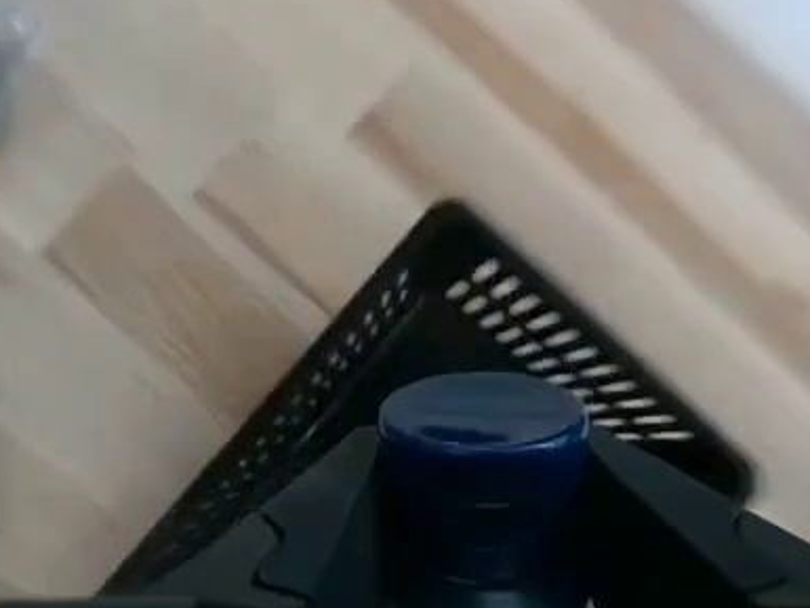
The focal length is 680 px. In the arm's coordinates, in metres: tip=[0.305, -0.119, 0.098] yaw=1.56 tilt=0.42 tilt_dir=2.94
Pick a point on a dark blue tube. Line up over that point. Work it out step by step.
Dark blue tube: pixel (480, 512)
Going straight down, the gripper lands at: (487, 450)
Gap right in the picture ≈ -0.005 m
Gap up in the picture ≈ -0.005 m
Picture right, in the arm's axes = (cos(yaw), sin(yaw)) = (cos(1.56), sin(1.56)) = (0.011, 1.000)
Picture up, in the arm's axes = (-sin(yaw), cos(yaw)) = (-1.000, 0.011)
Move = gap right * picture right + gap up * picture up = -0.005 * (0.011, 1.000) + (-0.005) * (-1.000, 0.011) = (0.005, -0.005) m
Target = tip + move = (0.305, -0.119) + (0.005, -0.005) = (0.310, -0.124) m
Length of the move = sqrt(0.005^2 + (-0.005)^2) = 0.007 m
Lined up before moving (within 0.02 m)? 0.007 < 0.02, so yes
